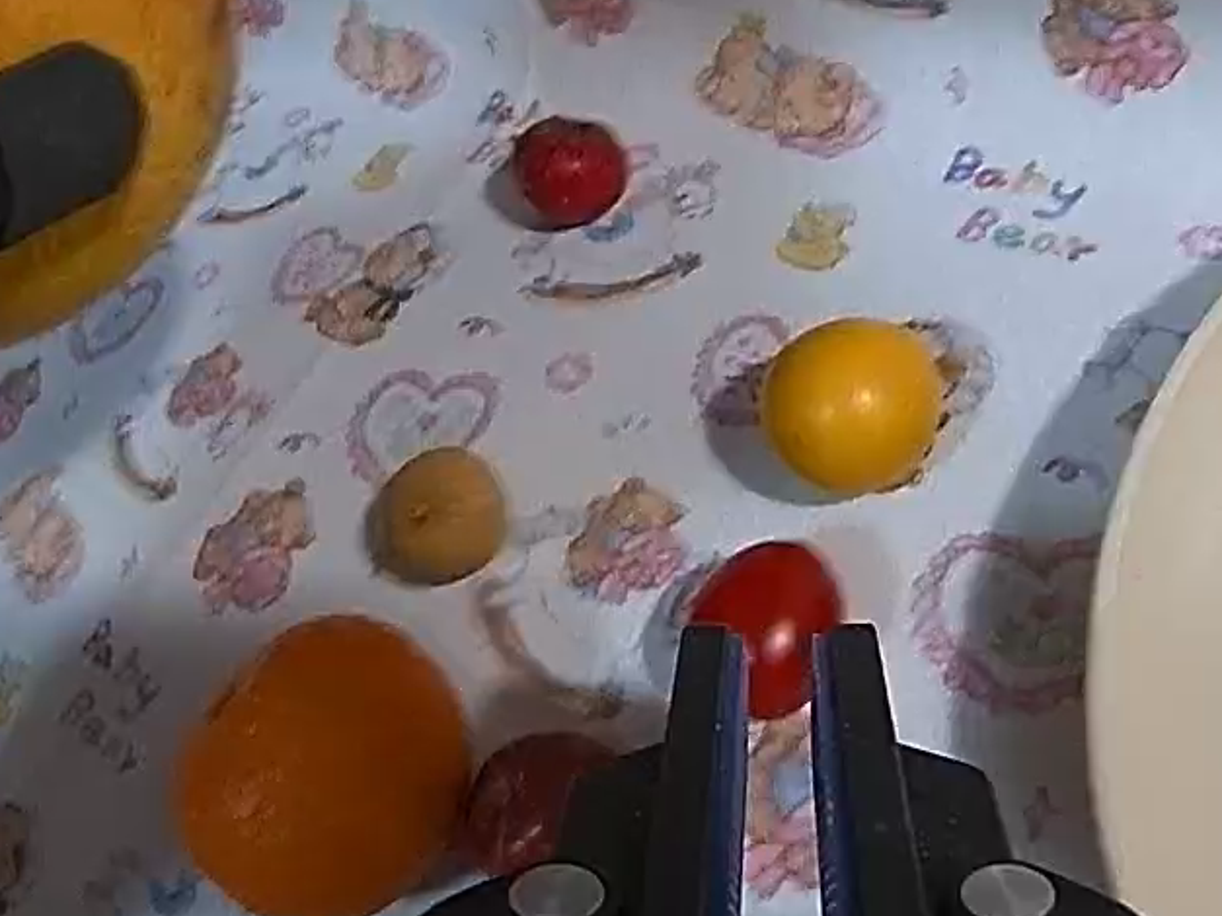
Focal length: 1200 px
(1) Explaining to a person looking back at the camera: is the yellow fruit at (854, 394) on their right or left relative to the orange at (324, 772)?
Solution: Left.
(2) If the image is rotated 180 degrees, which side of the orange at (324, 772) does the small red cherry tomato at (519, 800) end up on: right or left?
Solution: Left.
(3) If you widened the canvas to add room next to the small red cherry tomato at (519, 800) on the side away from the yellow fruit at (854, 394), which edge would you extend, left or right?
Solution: Left.
